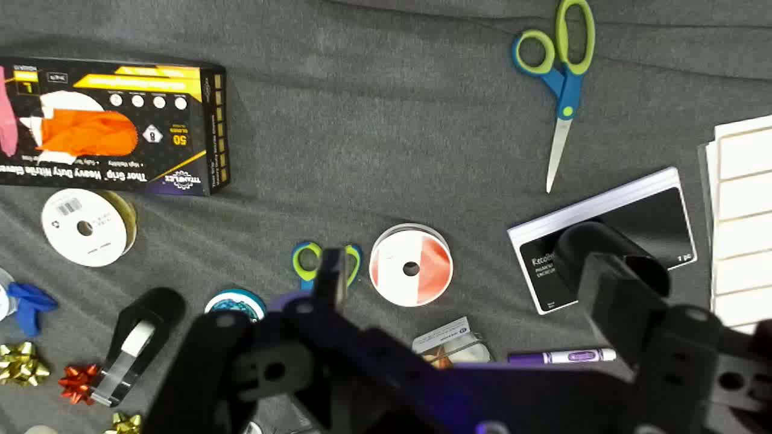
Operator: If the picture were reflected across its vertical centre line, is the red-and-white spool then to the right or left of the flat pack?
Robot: right
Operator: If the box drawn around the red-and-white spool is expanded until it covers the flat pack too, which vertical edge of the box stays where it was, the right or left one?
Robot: left
